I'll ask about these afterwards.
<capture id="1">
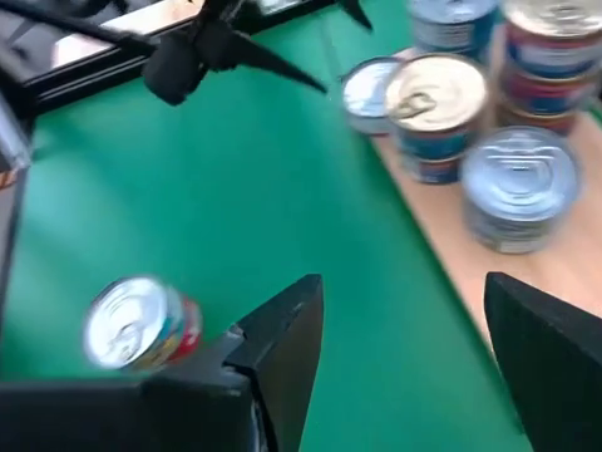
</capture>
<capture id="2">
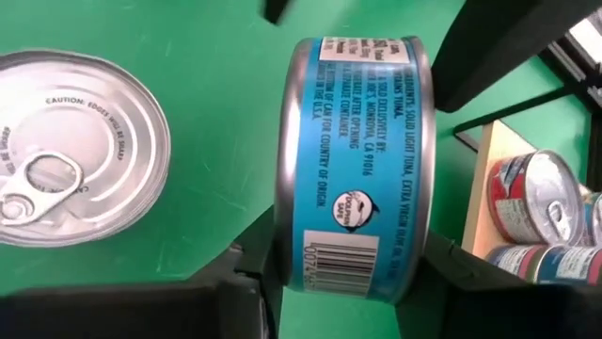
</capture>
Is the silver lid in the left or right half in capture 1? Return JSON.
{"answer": "right"}
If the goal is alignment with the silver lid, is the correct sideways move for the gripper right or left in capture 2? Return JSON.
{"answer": "left"}
